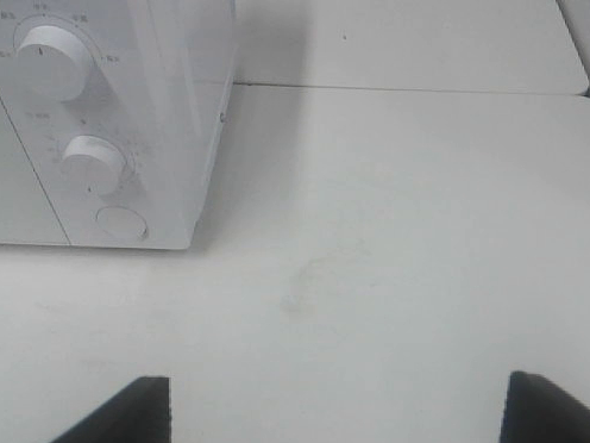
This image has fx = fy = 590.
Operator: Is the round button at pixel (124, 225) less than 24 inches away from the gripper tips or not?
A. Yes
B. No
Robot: A
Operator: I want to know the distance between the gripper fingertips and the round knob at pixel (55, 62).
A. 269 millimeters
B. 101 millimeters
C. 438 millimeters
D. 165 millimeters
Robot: A
